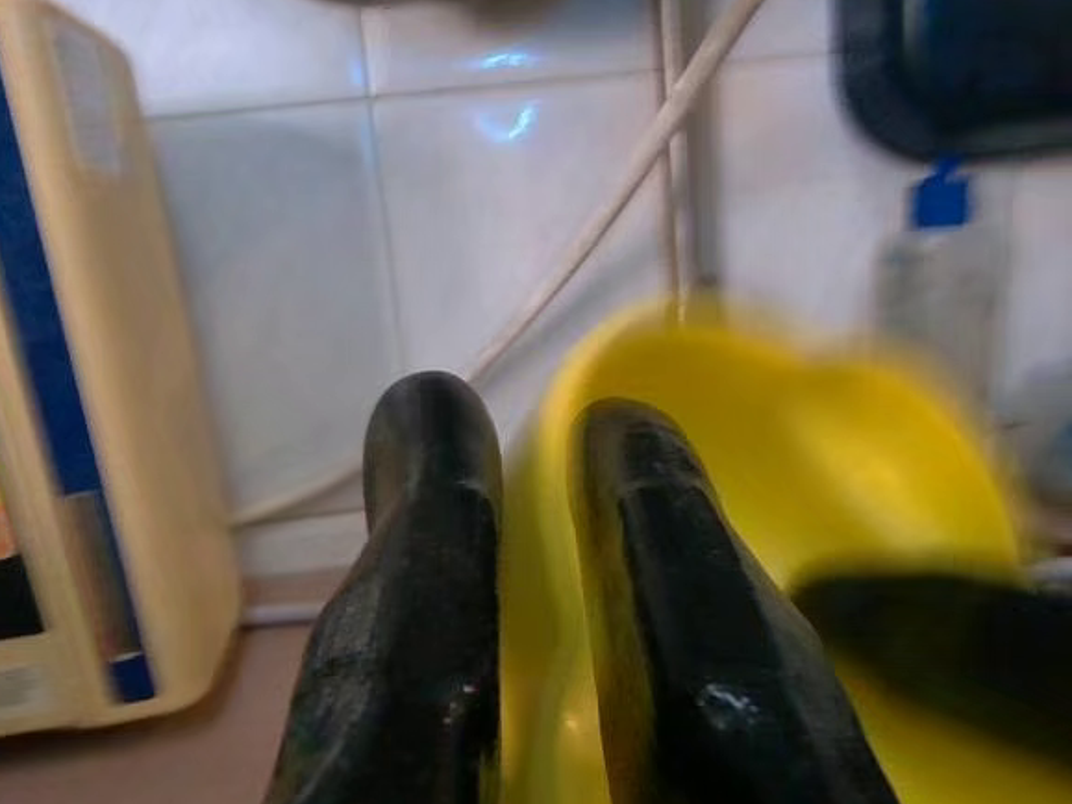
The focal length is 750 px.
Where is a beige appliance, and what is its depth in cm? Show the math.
Location: (65, 590)
Endpoints: (62, 13), (62, 725)
Apparent size = 725 - 13 = 712 px
Real size ~ 26.1 cm
Depth = focal length * real size / apparent size = 750 * 26.1 / 712 = 27.5 cm
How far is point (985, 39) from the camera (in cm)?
38.2
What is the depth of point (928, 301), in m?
0.399
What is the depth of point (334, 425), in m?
0.439
